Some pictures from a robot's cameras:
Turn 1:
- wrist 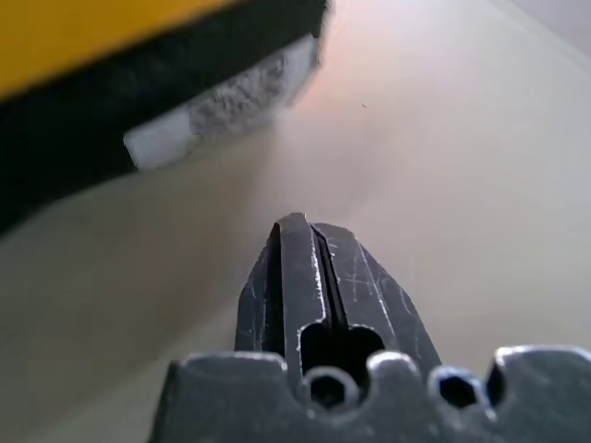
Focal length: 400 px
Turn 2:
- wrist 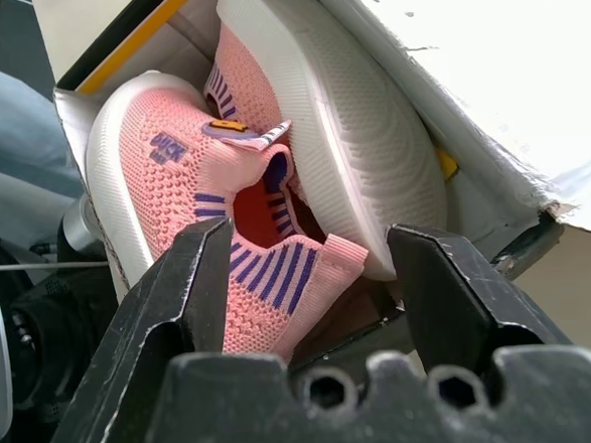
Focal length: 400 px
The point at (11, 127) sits 77.9 cm from the camera.
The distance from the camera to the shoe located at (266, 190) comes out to 15.7 cm.
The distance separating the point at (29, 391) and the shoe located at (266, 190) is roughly 30.0 cm.
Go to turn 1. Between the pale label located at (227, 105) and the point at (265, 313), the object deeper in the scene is the pale label located at (227, 105).
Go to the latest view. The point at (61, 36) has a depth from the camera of 29.8 cm.
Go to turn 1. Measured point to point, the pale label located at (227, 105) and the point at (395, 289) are 6.3 cm apart.
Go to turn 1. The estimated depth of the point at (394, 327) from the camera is 6.3 cm.
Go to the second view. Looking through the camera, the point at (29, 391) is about 31.5 cm away.
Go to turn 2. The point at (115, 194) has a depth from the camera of 14.5 cm.
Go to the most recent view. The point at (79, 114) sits 18.0 cm from the camera.
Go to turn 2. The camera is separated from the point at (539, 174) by 10.0 cm.
